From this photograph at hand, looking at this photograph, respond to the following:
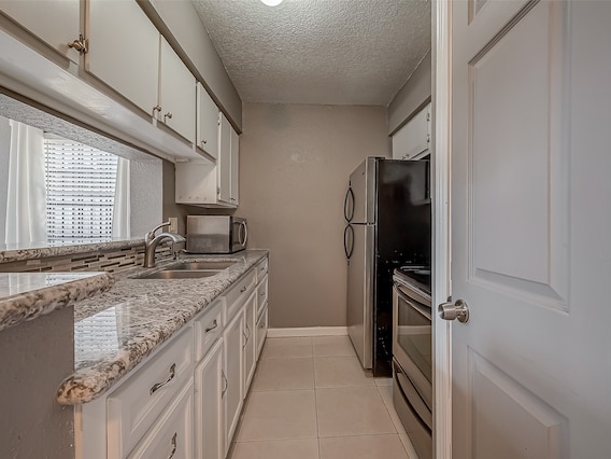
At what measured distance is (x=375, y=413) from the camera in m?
1.95

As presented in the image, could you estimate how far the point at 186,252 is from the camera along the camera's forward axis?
8.61 ft

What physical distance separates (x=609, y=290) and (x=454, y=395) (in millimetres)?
647

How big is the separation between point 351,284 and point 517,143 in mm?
2479

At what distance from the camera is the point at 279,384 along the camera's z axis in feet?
7.66

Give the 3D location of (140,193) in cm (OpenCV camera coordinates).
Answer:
(-116, -26, 223)

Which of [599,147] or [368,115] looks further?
[368,115]

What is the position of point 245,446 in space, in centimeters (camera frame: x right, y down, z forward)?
(-32, 118, 168)

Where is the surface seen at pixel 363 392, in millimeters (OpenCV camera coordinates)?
(417, 1171, 2188)

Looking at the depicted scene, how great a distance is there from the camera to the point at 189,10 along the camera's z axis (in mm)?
1837

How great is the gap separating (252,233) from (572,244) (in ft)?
9.93

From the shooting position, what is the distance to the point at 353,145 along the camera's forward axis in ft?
11.1

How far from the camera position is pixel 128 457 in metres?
0.65

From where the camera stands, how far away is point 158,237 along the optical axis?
1.87 meters

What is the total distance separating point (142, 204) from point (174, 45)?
3.51 feet

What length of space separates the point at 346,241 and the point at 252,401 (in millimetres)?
1705

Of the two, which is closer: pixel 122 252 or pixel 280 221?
pixel 122 252

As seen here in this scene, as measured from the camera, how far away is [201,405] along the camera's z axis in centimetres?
110

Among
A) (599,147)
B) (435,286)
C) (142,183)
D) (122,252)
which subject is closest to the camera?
(599,147)

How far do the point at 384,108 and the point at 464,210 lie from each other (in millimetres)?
2818

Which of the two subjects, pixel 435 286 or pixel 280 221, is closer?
pixel 435 286

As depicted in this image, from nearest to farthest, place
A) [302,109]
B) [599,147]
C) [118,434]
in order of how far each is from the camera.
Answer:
[599,147] → [118,434] → [302,109]

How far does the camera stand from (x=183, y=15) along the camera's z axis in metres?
1.75
